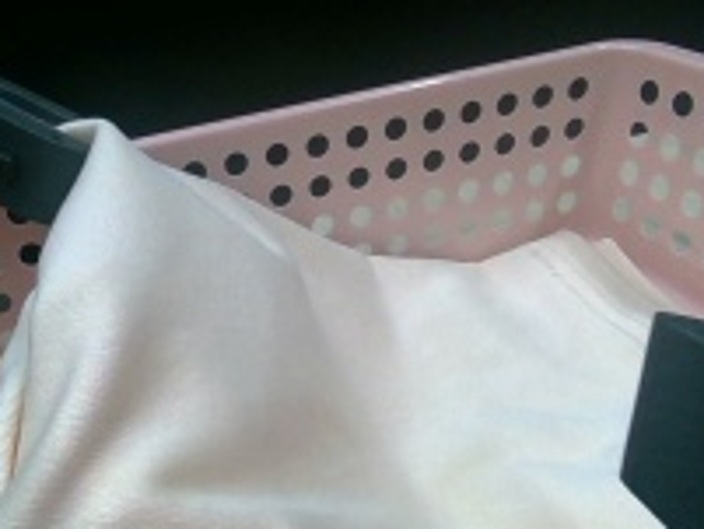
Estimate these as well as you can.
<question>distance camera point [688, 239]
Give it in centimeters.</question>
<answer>30.0 centimeters</answer>
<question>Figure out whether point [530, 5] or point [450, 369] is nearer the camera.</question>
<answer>point [450, 369]</answer>
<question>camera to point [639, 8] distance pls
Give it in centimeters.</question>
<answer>112.5 centimeters</answer>
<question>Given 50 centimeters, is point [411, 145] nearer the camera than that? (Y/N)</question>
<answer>Y</answer>
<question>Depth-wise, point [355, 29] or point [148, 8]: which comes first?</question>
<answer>point [148, 8]</answer>
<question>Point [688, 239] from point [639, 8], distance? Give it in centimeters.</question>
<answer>92.8 centimeters</answer>
